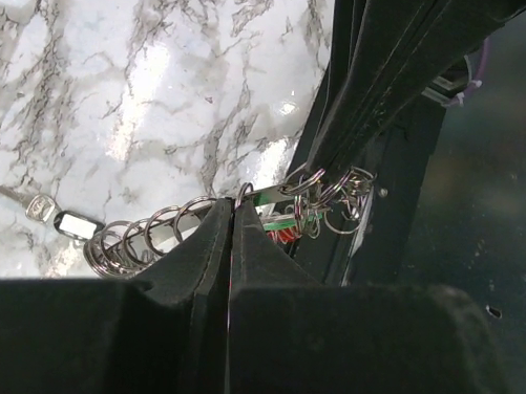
The approach-axis offset between the TCP and the stiff silver key at (40,206) is 4.9 inches.
